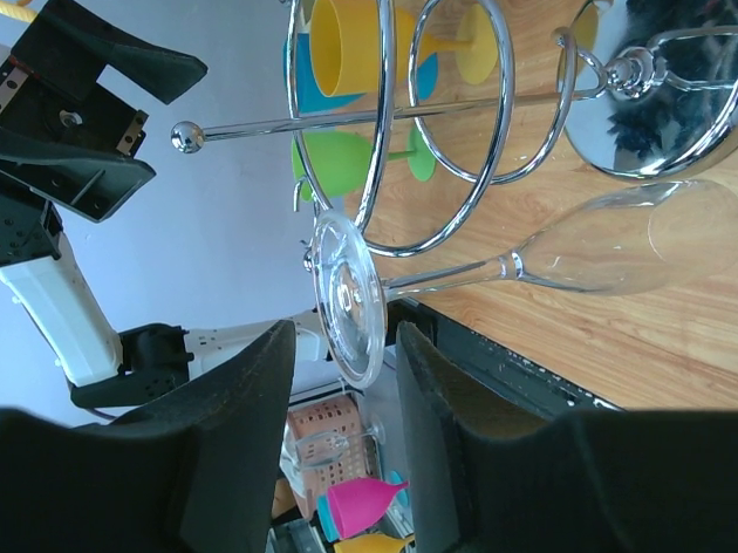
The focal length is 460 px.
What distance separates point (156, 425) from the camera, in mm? 65 mm
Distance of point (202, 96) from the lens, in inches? 33.0 in
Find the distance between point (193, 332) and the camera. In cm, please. 61.2 cm
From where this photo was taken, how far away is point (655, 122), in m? 0.296 m
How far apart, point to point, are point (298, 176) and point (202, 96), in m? 0.391 m
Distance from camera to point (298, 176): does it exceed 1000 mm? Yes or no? No
